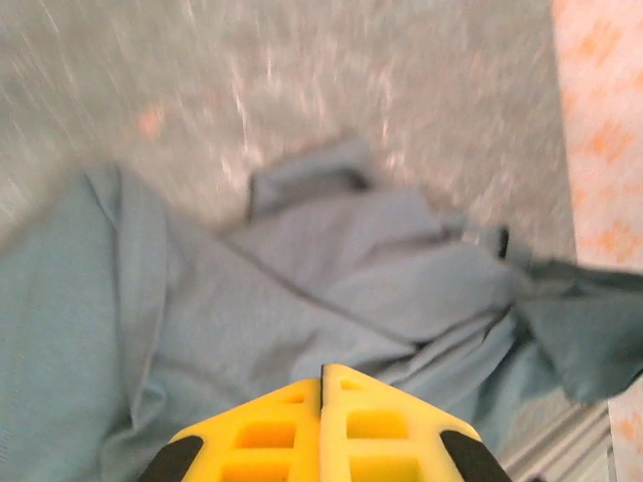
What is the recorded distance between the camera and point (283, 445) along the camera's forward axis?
0.072 metres

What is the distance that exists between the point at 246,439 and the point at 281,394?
0.037 feet

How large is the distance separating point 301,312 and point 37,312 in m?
0.153

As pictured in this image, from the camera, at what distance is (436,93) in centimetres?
39.0

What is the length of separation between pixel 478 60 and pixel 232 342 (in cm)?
39.8

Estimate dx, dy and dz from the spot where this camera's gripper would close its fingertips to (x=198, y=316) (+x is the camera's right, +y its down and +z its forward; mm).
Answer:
(-75, 12, 152)

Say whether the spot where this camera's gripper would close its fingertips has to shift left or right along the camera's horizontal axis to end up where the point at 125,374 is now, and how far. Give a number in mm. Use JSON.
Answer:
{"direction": "left", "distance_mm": 109}

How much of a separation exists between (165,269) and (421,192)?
0.238 metres

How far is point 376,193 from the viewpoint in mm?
327

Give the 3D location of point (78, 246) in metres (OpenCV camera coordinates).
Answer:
(-0.127, 0.002, 0.210)

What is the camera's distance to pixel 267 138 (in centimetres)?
27.9

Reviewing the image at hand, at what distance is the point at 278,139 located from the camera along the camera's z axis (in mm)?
284

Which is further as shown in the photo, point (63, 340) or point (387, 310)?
point (387, 310)

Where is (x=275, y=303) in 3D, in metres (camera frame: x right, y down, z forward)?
(-0.028, 0.042, 0.269)

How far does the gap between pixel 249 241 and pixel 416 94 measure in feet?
0.734

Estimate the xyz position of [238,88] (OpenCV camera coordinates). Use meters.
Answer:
(-0.053, -0.104, 0.267)

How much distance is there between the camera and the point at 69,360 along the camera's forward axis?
0.675 ft

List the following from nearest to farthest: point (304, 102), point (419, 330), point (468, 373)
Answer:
point (304, 102)
point (419, 330)
point (468, 373)

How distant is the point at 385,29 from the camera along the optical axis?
1.153 feet

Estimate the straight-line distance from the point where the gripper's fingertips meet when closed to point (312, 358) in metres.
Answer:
0.186

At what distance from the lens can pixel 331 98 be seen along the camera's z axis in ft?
1.027

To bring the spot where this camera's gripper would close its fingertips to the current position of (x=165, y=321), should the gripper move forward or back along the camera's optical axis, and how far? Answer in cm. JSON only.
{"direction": "forward", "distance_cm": 14.1}

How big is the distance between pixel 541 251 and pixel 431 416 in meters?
0.509

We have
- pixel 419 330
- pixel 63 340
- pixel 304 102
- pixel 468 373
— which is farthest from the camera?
pixel 468 373

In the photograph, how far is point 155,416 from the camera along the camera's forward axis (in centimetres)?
22.9

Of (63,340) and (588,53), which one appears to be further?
(588,53)
